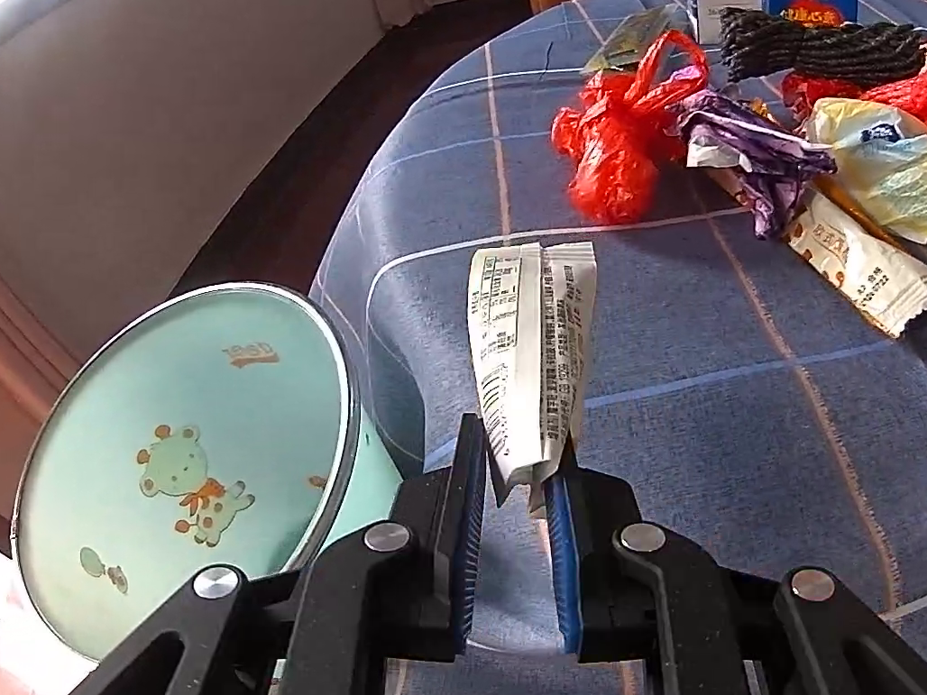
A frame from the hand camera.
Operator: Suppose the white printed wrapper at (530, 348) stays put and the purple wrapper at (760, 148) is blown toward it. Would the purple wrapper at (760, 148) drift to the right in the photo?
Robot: No
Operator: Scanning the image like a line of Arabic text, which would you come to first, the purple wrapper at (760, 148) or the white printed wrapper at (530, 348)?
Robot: The purple wrapper
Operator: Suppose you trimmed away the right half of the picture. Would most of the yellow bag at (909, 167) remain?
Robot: No
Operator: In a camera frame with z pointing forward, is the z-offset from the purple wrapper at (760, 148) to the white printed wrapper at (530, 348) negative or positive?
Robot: Negative
